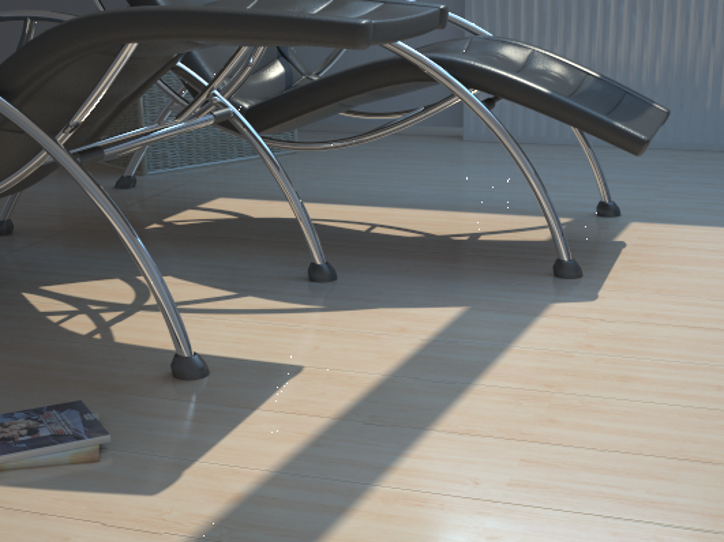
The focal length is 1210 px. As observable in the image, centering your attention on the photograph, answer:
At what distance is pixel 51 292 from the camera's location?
3.04 m

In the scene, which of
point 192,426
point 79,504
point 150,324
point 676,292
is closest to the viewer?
point 79,504

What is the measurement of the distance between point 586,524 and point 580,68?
6.98ft

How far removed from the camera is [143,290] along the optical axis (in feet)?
9.98

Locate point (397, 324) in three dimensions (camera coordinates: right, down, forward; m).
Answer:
(0.08, 0.12, 2.74)

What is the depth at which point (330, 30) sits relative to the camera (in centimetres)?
223

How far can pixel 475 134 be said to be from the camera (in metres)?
5.27

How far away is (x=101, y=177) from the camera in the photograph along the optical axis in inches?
179

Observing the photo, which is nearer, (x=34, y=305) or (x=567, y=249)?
(x=34, y=305)

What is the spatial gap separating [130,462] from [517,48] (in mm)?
2074

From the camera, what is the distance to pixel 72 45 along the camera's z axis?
2.37m

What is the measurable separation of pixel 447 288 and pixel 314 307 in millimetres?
363

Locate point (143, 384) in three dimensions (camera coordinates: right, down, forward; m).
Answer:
(-0.43, 0.23, 2.38)

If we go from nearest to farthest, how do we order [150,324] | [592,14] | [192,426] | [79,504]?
[79,504]
[192,426]
[150,324]
[592,14]

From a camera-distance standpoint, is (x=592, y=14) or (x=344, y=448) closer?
(x=344, y=448)

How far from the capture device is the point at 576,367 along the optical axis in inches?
96.5

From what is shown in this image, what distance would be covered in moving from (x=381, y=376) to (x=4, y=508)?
2.72ft

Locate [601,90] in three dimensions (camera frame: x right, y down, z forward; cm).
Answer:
(69, -52, 350)

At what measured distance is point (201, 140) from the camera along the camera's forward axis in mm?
4741

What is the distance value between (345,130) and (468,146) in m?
0.68

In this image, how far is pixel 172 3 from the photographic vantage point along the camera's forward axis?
11.5 ft

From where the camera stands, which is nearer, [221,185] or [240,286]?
[240,286]

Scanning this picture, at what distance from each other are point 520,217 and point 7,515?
2.31 m
